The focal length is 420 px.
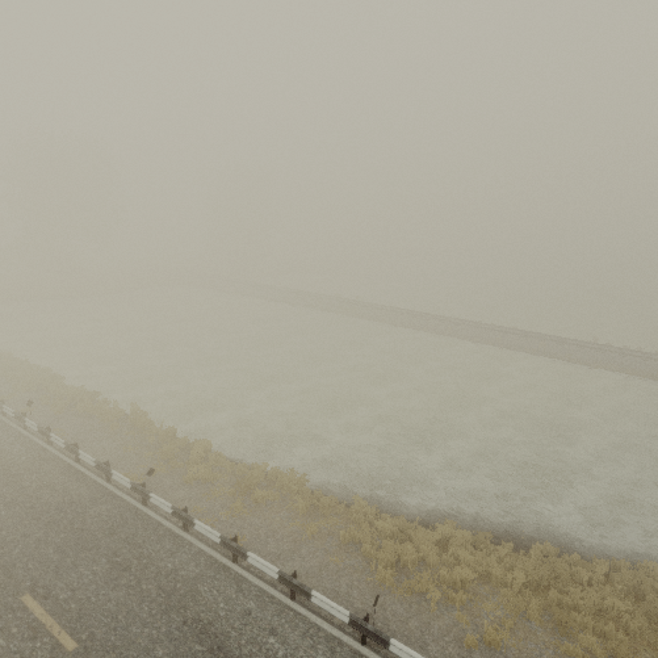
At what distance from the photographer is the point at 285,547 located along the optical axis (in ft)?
41.3

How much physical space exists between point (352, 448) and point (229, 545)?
8.55 meters

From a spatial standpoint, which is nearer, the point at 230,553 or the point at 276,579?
the point at 276,579

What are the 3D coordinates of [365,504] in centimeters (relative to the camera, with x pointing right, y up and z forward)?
(125, -602, 1455)

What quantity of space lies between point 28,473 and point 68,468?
1.23m

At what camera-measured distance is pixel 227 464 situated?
16312 mm

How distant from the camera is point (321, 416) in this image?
2200 cm

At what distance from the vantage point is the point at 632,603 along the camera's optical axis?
11637 mm

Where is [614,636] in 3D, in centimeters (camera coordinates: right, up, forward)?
(685, -739, 1032)

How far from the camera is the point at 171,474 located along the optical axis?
15.6m

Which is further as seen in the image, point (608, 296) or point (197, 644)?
point (608, 296)

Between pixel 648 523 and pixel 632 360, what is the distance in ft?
66.0

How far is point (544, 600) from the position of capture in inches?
454

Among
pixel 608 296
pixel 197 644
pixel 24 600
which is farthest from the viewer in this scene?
pixel 608 296

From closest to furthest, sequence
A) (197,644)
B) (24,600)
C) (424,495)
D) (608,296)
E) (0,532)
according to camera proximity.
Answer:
(197,644) → (24,600) → (0,532) → (424,495) → (608,296)

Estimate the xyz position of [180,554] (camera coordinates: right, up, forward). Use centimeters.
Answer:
(-413, -627, 1181)

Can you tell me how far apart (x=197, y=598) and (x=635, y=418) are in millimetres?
24504

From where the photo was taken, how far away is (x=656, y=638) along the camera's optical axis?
10681 mm

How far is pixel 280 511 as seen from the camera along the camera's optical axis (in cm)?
1405
